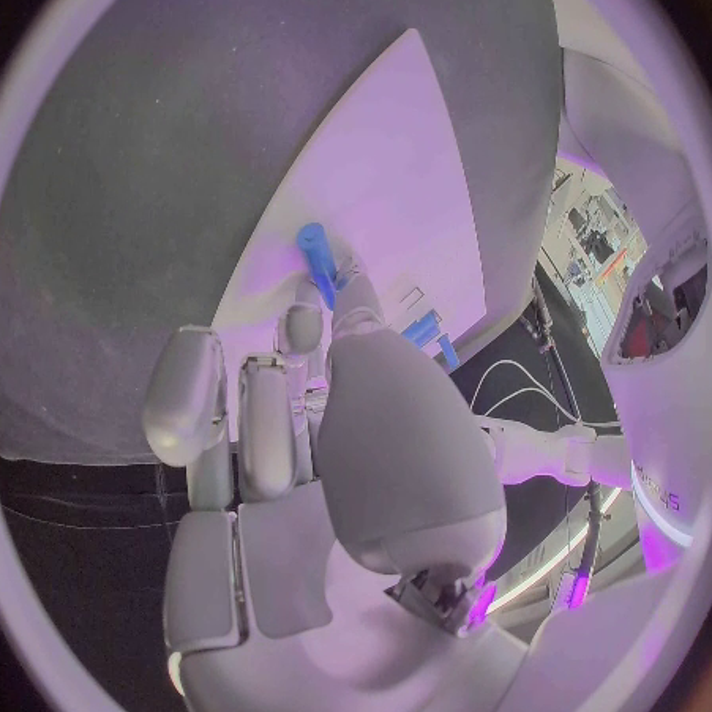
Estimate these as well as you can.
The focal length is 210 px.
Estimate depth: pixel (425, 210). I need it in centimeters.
12.1 cm.

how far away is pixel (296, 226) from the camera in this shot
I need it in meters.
0.094 m.

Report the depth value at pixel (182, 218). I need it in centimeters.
6.6 cm.

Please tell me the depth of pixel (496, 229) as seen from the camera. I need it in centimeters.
17.1 cm.

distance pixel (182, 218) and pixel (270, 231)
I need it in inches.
1.7 in.

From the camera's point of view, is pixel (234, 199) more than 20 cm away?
Nope.

